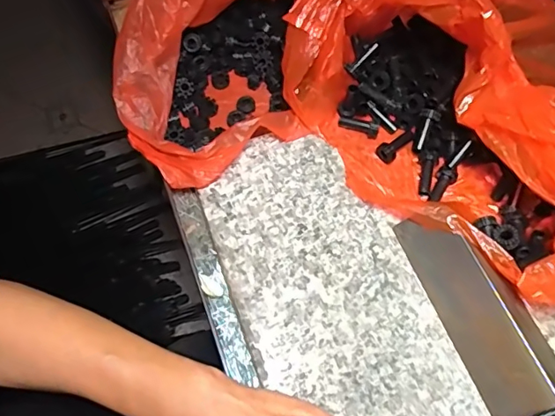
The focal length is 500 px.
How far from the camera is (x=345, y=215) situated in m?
0.44

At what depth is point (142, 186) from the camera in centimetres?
121.6

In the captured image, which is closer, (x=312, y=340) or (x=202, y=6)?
(x=312, y=340)

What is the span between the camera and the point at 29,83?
165.4 cm

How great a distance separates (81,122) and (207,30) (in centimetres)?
86.1

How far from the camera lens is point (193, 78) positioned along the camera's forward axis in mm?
491

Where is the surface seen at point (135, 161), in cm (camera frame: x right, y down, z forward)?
(-35.6, -12.1, 123.9)

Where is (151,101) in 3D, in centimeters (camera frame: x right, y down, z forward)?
(-11.8, -10.1, 45.6)

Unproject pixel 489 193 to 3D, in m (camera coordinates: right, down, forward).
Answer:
(0.190, -0.016, 0.455)

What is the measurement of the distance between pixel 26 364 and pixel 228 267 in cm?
15.5

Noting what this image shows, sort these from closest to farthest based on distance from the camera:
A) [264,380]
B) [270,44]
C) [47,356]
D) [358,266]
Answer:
[47,356]
[264,380]
[358,266]
[270,44]

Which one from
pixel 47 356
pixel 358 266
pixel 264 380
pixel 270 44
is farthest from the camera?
pixel 270 44

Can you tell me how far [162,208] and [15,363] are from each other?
2.835 feet

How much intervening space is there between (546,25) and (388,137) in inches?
6.89

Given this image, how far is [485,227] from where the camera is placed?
41.5cm

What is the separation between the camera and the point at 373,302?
412mm

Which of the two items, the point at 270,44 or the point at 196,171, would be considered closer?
the point at 196,171

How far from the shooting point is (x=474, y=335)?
0.39m

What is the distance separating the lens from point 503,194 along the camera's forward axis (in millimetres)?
447

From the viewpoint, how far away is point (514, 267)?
1.274 feet

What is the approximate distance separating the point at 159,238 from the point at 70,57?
845mm

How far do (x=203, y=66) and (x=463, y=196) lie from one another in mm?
281

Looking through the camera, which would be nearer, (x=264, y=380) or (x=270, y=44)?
(x=264, y=380)
